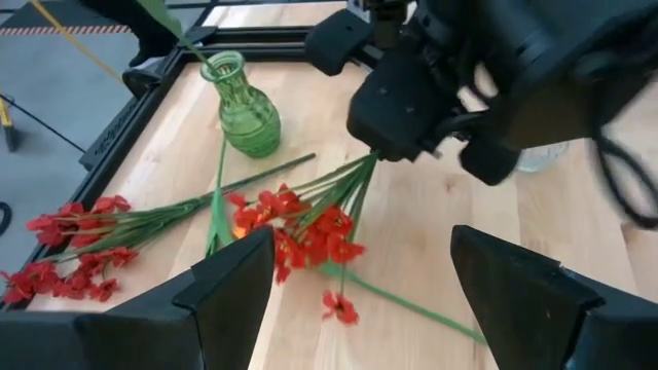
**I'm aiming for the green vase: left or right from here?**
Left.

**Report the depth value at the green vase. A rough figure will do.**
40 cm.

